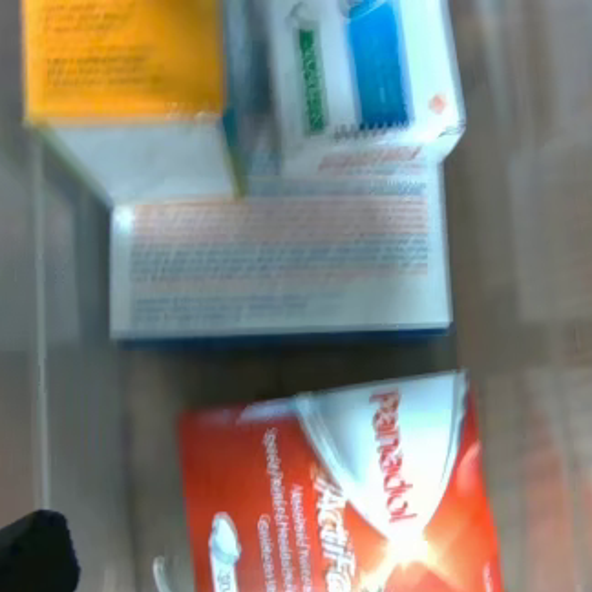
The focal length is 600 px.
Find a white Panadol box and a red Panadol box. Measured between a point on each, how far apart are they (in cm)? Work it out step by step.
White Panadol box: at (370, 112), depth ≈ 15.7 cm
Red Panadol box: at (337, 505), depth ≈ 16.3 cm
Gap in the image plane ≈ 10.6 cm
Depth gap = 16.3 − 15.7 = 0.6 cm
Straight-line distance = √(gap in the image plane² + depth gap²) = √(10.6² + 0.6²) = 10.6 cm
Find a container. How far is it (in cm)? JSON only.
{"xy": [53, 404], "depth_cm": 19.2}
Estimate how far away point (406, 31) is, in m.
0.160
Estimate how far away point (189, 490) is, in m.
0.159
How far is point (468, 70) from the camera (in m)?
0.226
